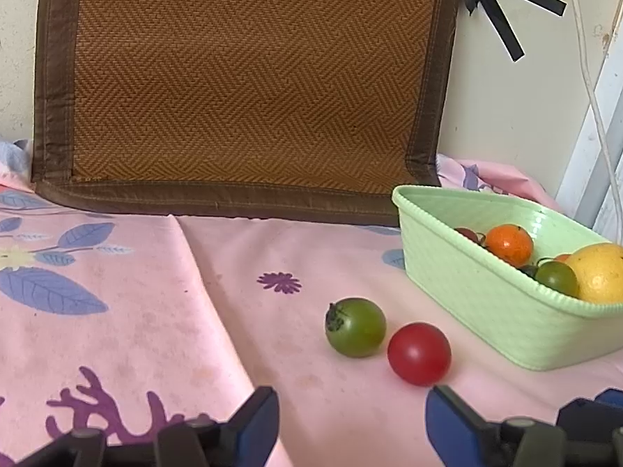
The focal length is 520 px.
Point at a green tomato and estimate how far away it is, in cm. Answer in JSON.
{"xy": [352, 325], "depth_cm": 23.8}
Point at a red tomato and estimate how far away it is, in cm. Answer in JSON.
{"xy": [418, 353], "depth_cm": 23.2}
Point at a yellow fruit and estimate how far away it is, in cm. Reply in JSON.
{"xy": [608, 271], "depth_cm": 29.6}
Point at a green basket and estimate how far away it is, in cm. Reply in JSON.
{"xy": [542, 327], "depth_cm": 25.7}
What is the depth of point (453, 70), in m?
0.525
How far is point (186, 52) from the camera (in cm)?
38.7
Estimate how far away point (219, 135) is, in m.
0.435
